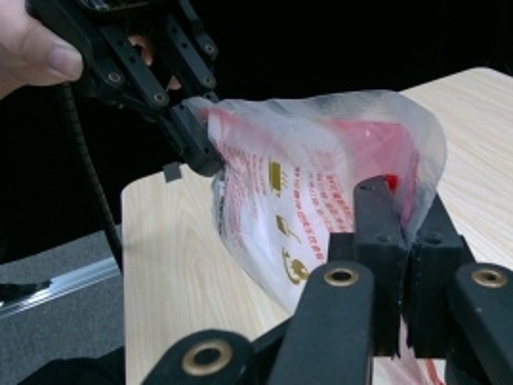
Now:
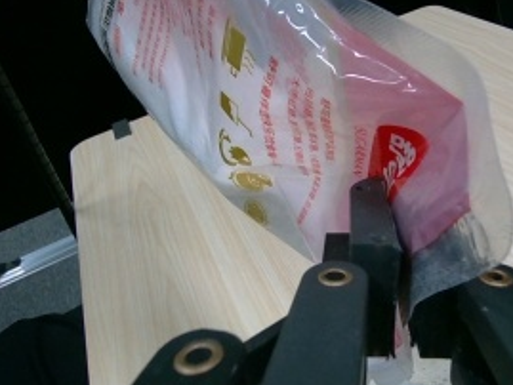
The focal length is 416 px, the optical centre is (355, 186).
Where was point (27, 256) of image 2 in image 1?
[57, 278]
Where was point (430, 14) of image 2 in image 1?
[480, 76]
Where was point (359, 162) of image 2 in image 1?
hidden
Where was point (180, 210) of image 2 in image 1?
[227, 263]
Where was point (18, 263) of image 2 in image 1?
[47, 285]
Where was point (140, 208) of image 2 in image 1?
[187, 257]
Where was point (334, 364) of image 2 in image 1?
on the gripper
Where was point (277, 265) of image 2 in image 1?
hidden
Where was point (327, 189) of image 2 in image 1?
hidden
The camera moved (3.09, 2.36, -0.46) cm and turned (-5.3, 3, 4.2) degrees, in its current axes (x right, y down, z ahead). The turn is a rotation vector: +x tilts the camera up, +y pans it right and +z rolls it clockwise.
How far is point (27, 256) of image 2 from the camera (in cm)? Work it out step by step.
Same point in image 1: (57, 278)
Lens distortion: small
Corrected for the turn = (57, 278) rotated by (5.3, -3, -4.2) degrees = (35, 264)
Parallax in x = 35 - 27 = 8 px, too small to triangulate
Estimated depth ≈ 121.6 cm
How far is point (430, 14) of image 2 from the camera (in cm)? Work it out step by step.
Same point in image 1: (480, 76)
Lens distortion: small
Corrected for the turn = (480, 76) rotated by (5.3, -3, -4.2) degrees = (450, 27)
Parallax in x = 450 - 430 = 20 px
Pixels from centre = 450 - 355 = 95 px
Depth = (focal length · move right - pixels from centre · move ahead) / parallax = (416 · 3.09 - 95 · (-0.46)) / 20 = (1285.44 - (-43.7)) / 20 = 1329.14 / 20 = 66.5 cm
